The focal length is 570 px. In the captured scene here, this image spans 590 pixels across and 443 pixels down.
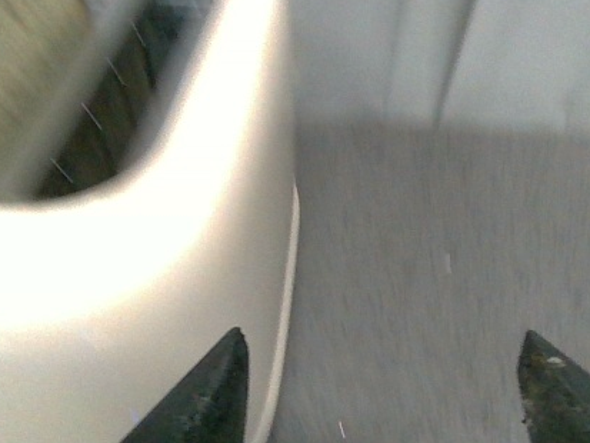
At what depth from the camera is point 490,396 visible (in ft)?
0.97

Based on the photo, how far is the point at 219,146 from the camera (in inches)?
6.63

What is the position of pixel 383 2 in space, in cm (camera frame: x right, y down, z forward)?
(5.9, -14.5, 38.1)

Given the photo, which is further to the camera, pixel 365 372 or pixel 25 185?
pixel 365 372

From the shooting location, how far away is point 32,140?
0.17 m

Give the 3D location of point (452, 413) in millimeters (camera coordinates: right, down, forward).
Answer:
(82, 100, 288)

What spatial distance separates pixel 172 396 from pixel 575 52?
392 millimetres

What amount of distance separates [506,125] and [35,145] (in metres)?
0.36

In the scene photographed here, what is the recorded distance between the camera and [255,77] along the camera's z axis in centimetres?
19.9

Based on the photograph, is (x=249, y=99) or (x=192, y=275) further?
(x=249, y=99)

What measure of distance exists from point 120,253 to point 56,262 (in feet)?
0.05

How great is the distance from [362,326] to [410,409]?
0.06 metres

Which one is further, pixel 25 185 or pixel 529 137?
pixel 529 137

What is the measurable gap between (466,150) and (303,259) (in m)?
0.18

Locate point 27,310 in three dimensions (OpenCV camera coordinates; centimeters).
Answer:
(-6.3, 2.1, 13.7)

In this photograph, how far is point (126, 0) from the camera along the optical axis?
8.77 inches

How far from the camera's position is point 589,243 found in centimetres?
38.2

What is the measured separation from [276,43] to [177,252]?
115 millimetres

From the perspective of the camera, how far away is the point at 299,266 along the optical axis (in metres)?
0.36

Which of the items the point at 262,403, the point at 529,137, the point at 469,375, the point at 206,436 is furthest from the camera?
the point at 529,137

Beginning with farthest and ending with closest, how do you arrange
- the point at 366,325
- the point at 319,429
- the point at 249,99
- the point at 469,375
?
the point at 366,325, the point at 469,375, the point at 319,429, the point at 249,99

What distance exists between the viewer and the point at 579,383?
0.08 meters

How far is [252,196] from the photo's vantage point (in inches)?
6.84
